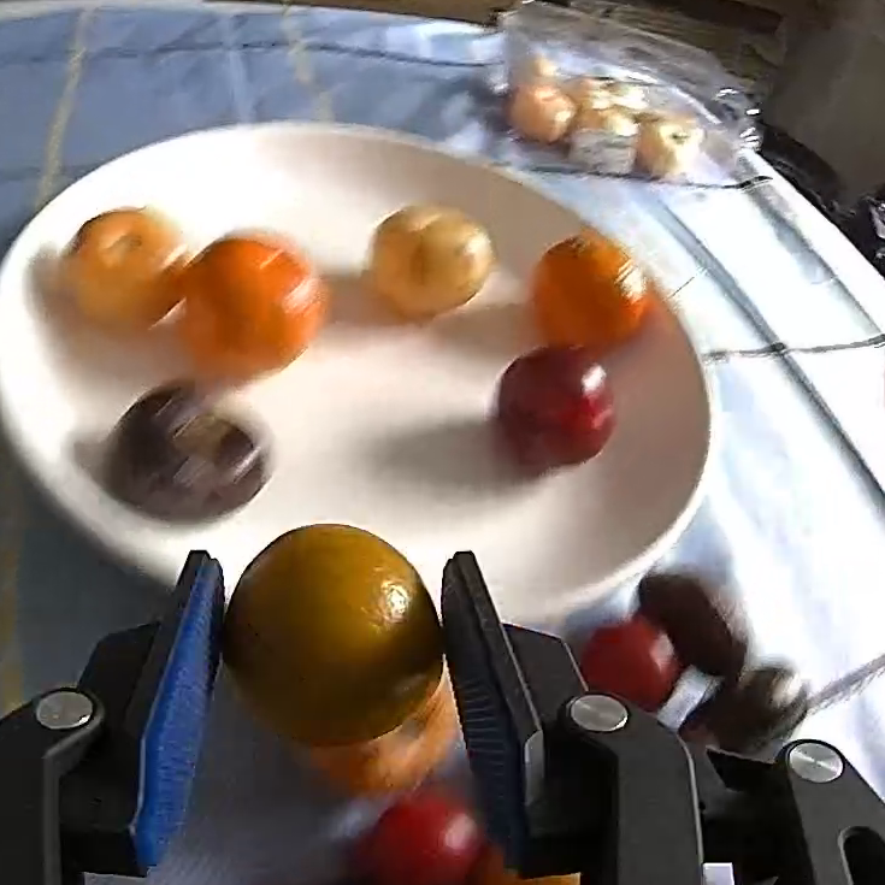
Please compare the wrinkled dark purple fruit at pixel [180, 458] and the bright orange mandarin at pixel [253, 295] and say which is nearer to the camera.
A) the bright orange mandarin
B) the wrinkled dark purple fruit
Answer: B
teleop here, will the bright orange mandarin at pixel [253, 295] fit between the pads at 19mm open?
A) No
B) Yes
Answer: A
